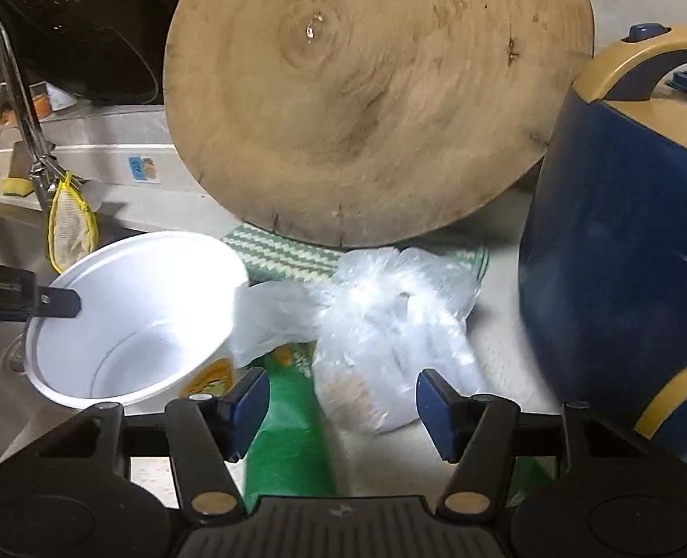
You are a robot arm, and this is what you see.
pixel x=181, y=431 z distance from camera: 79 millimeters
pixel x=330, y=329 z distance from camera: 262 millimeters
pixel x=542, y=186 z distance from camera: 210 millimeters
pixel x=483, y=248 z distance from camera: 362 millimeters
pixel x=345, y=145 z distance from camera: 318 millimeters
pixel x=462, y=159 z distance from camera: 278 millimeters
